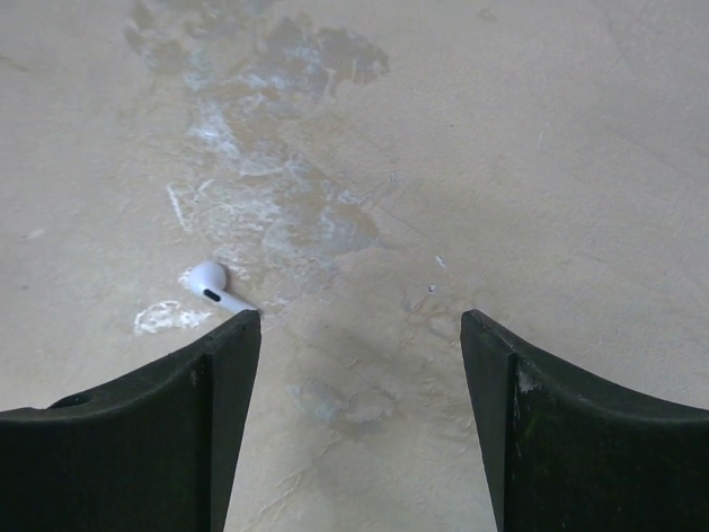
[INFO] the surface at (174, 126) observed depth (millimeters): 209
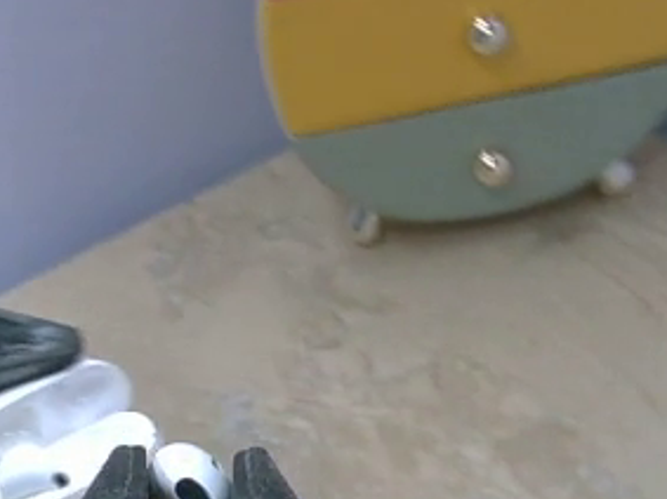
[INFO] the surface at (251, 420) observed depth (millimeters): 503
